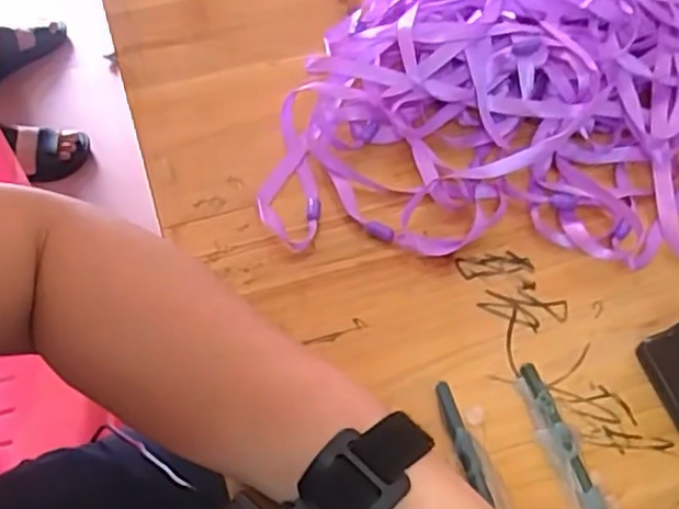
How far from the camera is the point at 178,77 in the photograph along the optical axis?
1.579ft

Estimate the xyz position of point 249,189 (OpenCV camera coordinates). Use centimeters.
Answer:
(-5.6, -3.9, 43.5)

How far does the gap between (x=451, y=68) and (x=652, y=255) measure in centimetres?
16.2

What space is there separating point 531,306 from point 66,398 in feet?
2.028

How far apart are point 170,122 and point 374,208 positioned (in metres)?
0.147

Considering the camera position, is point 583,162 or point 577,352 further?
point 583,162

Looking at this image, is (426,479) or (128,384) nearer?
(426,479)

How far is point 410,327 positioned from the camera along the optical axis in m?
0.389

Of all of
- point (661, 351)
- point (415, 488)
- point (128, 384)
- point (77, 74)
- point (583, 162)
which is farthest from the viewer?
point (77, 74)

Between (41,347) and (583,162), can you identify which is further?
(583,162)

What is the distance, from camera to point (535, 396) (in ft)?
1.199

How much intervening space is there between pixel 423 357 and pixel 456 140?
5.74 inches

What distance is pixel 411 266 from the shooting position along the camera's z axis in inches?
16.23

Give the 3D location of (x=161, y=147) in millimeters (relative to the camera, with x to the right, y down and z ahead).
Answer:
(-115, -68, 454)

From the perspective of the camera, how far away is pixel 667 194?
0.436 m

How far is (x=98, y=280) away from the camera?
32.2cm

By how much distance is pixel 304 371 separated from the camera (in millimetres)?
298

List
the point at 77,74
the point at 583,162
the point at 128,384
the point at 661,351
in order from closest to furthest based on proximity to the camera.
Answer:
the point at 128,384 < the point at 661,351 < the point at 583,162 < the point at 77,74

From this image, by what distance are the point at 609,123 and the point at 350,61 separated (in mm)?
163

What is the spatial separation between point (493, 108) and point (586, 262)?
0.112 meters

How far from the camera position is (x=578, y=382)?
37.6 centimetres

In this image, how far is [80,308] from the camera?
0.317m

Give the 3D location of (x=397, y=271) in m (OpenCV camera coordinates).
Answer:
(0.032, 0.011, 0.409)
